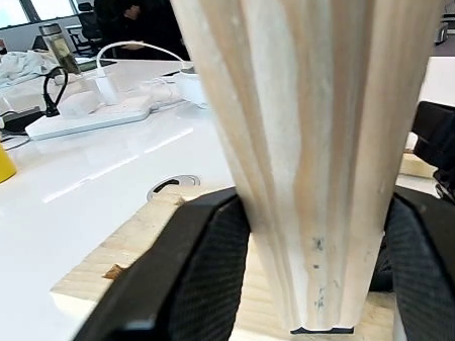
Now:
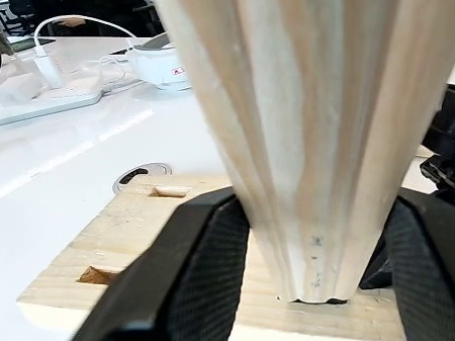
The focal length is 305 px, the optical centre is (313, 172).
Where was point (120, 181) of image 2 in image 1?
[154, 190]
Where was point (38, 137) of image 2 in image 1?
[92, 147]
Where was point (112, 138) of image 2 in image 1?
[154, 151]
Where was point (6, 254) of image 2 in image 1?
[49, 249]
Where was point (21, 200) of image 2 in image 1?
[69, 203]
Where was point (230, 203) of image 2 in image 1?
on the gripper
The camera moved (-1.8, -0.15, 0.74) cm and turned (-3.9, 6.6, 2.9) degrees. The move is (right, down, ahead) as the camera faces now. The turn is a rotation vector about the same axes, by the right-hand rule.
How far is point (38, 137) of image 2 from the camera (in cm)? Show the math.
Match in image 1: (92, 147)
Lens distortion: small
With the camera's turn undone = (92, 147) rotated by (3.9, -6.6, -2.9) degrees = (30, 136)
Disparity in x = 30 - 38 = -8 px, too small to triangulate
Depth by eye: about 42.8 cm
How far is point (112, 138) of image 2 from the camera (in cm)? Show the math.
Match in image 1: (154, 151)
Lens distortion: small
With the camera's turn undone = (154, 151) rotated by (3.9, -6.6, -2.9) degrees = (103, 137)
Disparity in x = 103 - 112 = -9 px, too small to triangulate
Depth by eye: about 40.1 cm
